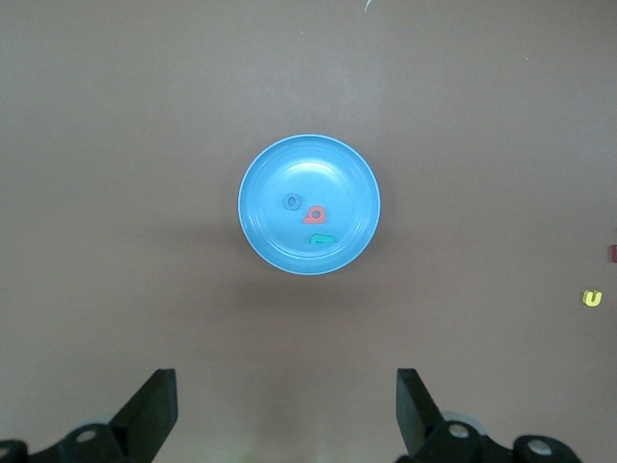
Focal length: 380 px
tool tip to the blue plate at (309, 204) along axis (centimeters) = 38.3
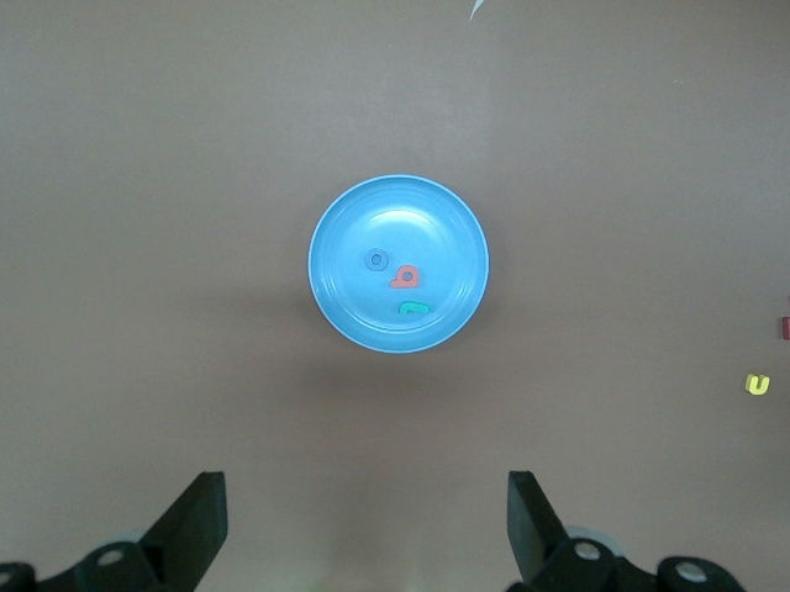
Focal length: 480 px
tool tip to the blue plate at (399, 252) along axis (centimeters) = 38.6
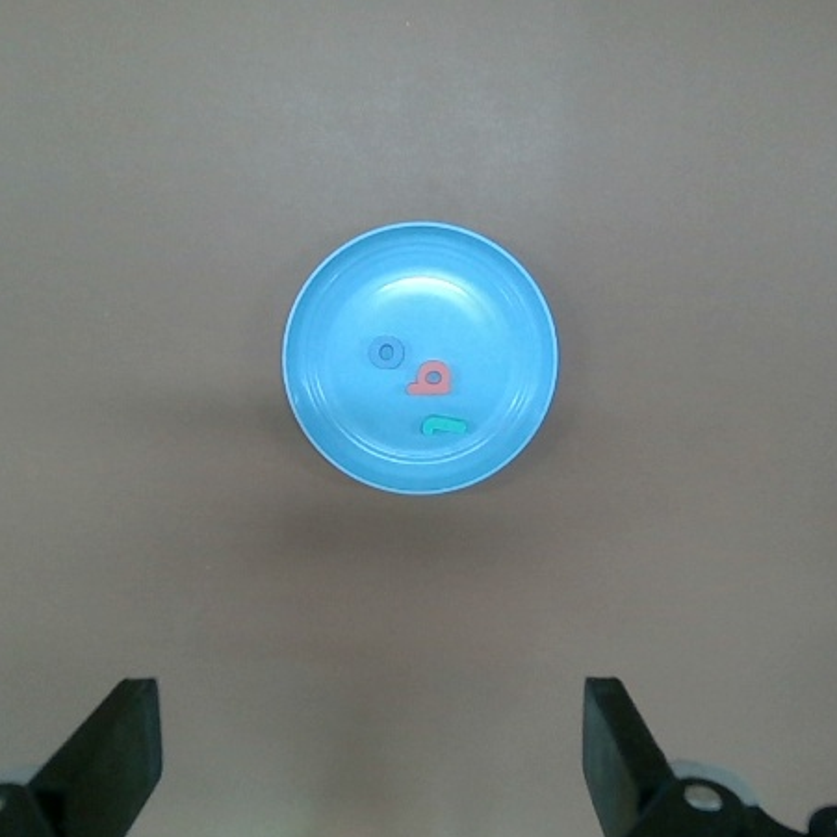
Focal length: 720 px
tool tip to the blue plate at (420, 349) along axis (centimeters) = 38.0
